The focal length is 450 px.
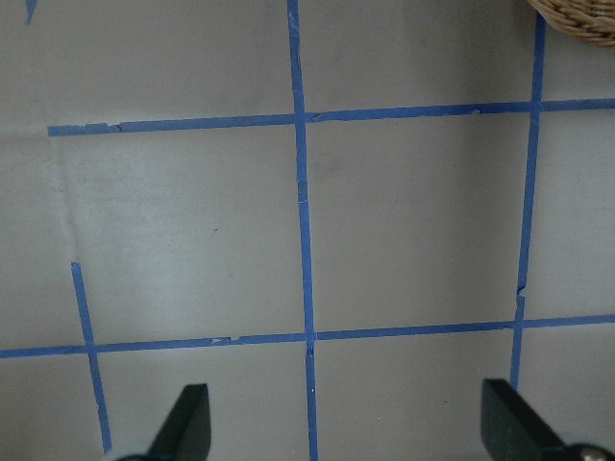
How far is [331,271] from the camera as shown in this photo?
48.1cm

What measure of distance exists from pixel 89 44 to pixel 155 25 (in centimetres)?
6.5

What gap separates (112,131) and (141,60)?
74 mm

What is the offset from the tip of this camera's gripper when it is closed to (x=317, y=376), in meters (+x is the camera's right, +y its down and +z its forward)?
(-0.003, 0.110, 0.353)

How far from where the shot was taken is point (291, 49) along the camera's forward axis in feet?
1.40

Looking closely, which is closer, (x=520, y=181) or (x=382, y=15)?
(x=382, y=15)

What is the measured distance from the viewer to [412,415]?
1.733 feet

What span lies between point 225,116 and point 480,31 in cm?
25.8

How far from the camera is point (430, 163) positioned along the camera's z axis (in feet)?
1.49

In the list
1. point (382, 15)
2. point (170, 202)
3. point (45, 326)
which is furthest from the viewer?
point (45, 326)

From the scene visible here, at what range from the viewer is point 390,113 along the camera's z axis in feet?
1.45

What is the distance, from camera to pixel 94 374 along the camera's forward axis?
0.51 metres

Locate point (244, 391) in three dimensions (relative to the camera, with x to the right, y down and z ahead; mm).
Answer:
(-75, 186, 515)

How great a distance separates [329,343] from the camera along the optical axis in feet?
1.65

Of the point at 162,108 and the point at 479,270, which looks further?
the point at 479,270

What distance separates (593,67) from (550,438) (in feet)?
1.46

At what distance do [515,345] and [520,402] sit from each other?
42.9cm

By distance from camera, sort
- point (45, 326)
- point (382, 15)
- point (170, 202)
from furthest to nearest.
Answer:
1. point (45, 326)
2. point (170, 202)
3. point (382, 15)

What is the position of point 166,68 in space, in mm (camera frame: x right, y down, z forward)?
(-136, -155, 427)

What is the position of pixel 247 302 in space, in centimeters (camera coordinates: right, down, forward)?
(-6.8, 7.8, 48.8)

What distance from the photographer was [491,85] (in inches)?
17.24

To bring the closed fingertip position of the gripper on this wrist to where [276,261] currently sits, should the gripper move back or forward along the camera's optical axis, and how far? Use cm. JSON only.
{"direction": "forward", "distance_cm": 31.7}

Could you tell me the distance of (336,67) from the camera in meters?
0.43

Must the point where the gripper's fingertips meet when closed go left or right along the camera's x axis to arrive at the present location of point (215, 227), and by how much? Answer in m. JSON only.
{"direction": "left", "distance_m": 0.110}

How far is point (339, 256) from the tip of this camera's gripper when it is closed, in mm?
320

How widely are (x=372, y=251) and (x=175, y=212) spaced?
0.21m
